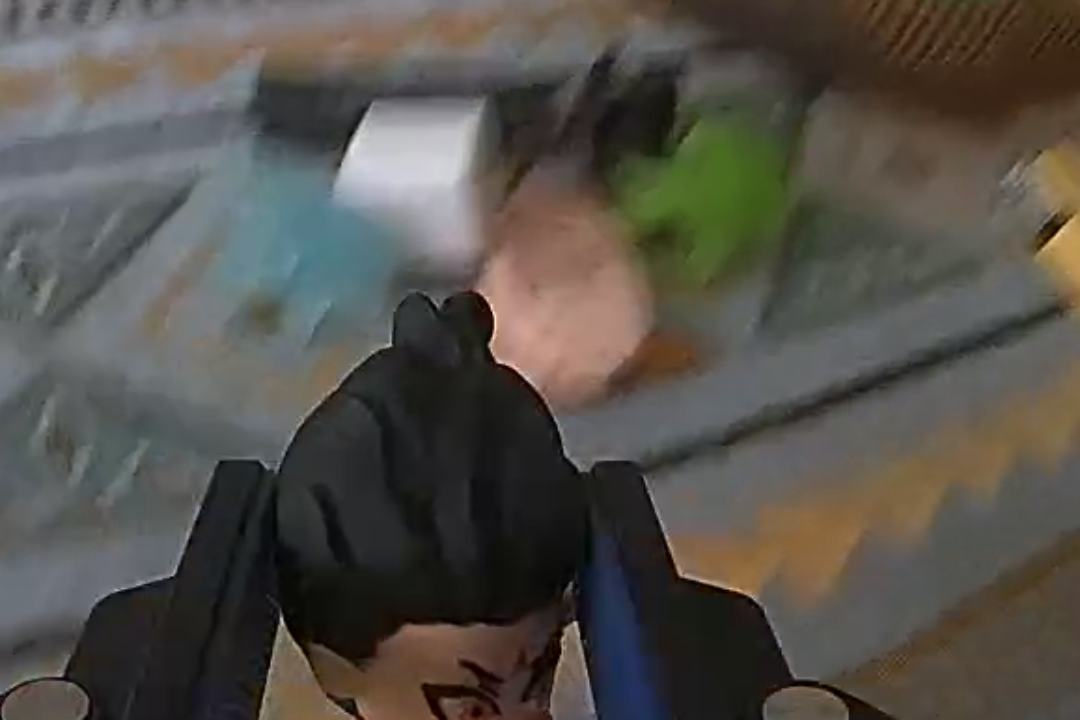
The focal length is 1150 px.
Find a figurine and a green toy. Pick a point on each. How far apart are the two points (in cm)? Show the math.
Figurine: at (426, 489), depth: about 10.3 cm
Green toy: at (715, 204), depth: about 26.2 cm
Gap in the image plane: about 7.3 cm
Depth gap = 26.2 - 10.3 = 15.9 cm
Total distance = sqrt(gap in the image plane^2 + depth gap^2) = sqrt(7.3^2 + 15.9^2) = 17.5 cm
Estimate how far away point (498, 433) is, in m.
0.108
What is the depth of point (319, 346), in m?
0.237
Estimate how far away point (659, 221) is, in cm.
26.3
